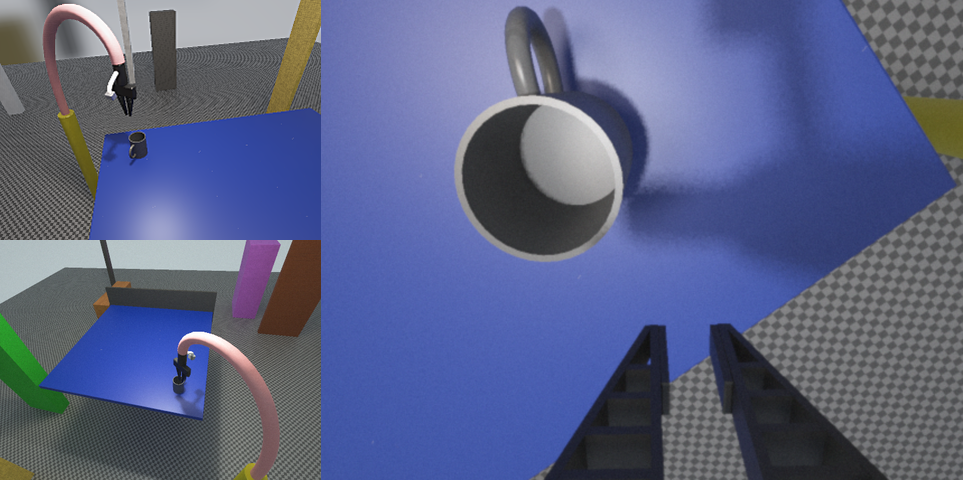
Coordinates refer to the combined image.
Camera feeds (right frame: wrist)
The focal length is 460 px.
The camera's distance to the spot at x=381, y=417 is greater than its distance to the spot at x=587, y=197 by 63 millimeters.
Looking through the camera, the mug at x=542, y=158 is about 271 millimeters away.
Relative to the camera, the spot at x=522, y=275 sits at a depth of 300 millimeters.
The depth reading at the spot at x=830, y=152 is 269 millimeters.
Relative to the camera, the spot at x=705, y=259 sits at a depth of 293 millimeters.
